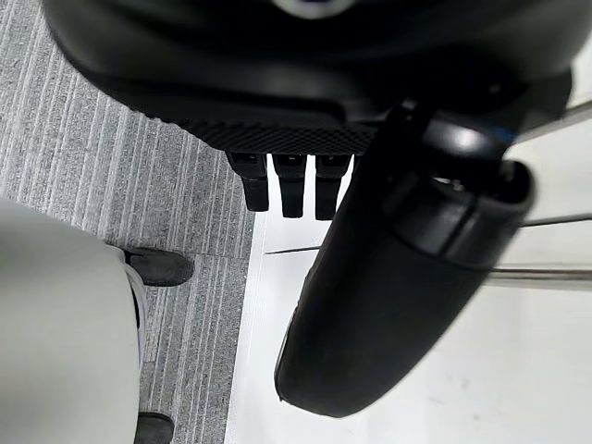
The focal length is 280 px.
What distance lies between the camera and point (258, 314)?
49.8 centimetres

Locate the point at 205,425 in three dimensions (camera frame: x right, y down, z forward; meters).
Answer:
(-0.206, 0.382, 0.551)

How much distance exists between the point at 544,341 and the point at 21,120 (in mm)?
735

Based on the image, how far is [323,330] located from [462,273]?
2.9 cm

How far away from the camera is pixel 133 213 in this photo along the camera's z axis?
525 mm

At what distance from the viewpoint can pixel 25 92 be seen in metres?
0.472

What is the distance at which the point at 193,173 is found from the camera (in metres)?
0.574

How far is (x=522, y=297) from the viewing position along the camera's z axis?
0.431ft

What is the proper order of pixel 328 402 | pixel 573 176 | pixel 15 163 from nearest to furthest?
pixel 328 402 → pixel 573 176 → pixel 15 163

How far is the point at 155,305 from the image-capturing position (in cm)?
52.6

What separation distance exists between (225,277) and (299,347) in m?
0.553

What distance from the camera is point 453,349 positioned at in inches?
6.24

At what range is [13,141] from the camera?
462 mm

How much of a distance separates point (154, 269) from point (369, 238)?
552 millimetres

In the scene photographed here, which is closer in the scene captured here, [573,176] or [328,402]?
[328,402]

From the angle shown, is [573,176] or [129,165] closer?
[573,176]

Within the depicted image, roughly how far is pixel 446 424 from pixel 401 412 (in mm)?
34

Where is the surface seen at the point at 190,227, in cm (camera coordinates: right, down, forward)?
(-24.2, -1.6, 56.3)

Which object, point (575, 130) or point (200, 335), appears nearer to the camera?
point (575, 130)

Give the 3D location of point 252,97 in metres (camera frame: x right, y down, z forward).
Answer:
(-0.010, -0.024, 0.047)

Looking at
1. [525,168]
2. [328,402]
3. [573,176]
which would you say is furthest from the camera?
[573,176]

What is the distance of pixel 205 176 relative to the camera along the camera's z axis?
1.912 feet

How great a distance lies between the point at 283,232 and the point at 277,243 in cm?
3.2
